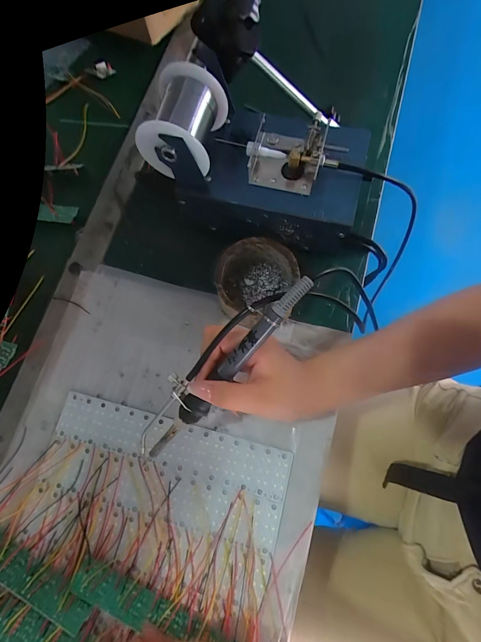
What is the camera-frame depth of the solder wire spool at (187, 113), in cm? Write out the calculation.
Edges: (206, 69), (161, 173)
Actual size across the view ≈ 10.1 cm
Apparent size = √((206 − 161)² + (173 − 69)²) = 113 px
Focal length ≈ 320 px
Distance = focal length × actual size / apparent size = 320 × 10.1 / 113 = 28.6 cm
